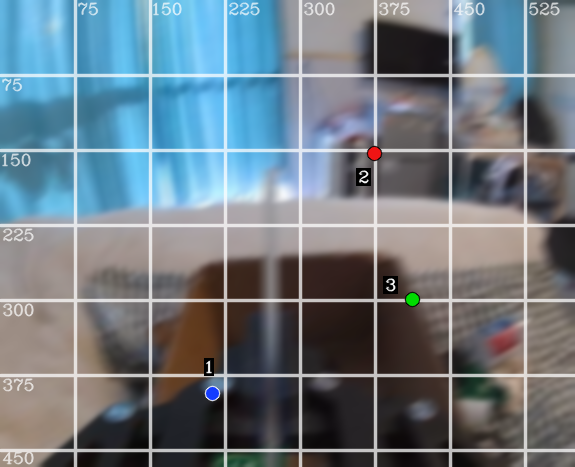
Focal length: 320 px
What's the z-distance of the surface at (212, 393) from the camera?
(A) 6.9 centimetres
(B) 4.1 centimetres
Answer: A
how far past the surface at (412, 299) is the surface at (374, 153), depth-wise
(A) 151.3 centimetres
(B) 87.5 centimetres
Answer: A
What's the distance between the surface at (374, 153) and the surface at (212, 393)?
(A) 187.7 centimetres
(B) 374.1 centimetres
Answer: A
